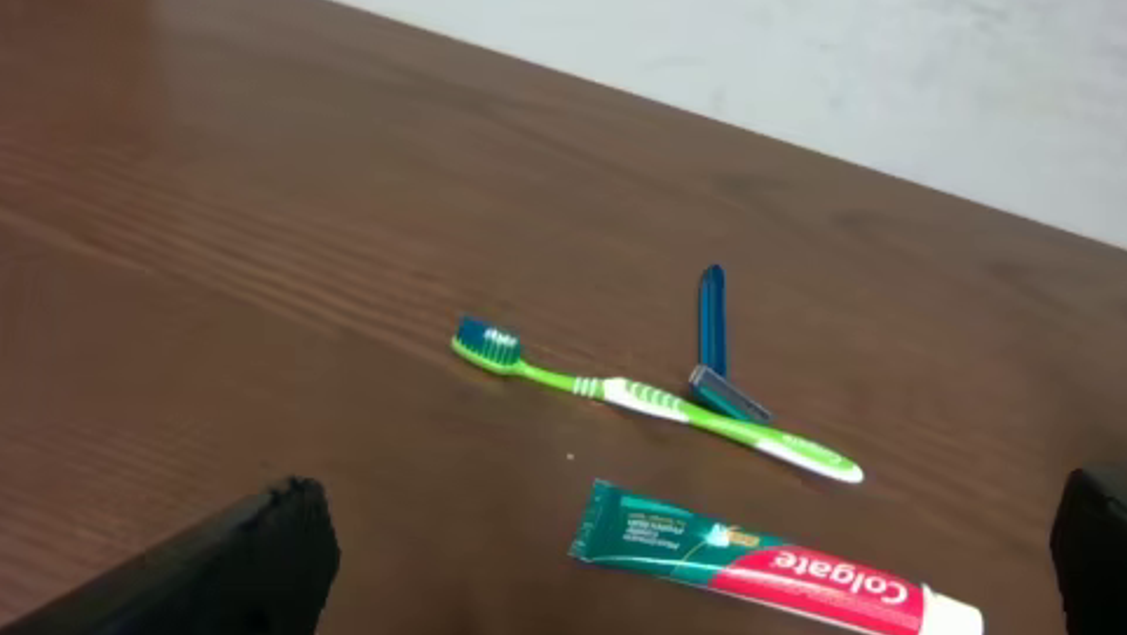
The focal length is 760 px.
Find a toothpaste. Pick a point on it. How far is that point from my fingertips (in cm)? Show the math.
Where the fingertips would meet: at (667, 513), depth ≈ 9.5 cm
Toothpaste: at (640, 535), depth ≈ 26.8 cm
Forward = object depth - fingertip depth = 26.8 - 9.5 = 17.3 cm
Right of the fingertips ≈ -1.1 cm
Down from the fingertips ≈ 6.9 cm
Total distance = √(forward² + right² + down²) = √(17.3² + (-1.1)² + 6.9²) = 18.7 cm
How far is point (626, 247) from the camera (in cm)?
43.5
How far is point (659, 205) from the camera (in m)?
0.485
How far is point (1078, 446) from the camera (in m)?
0.389
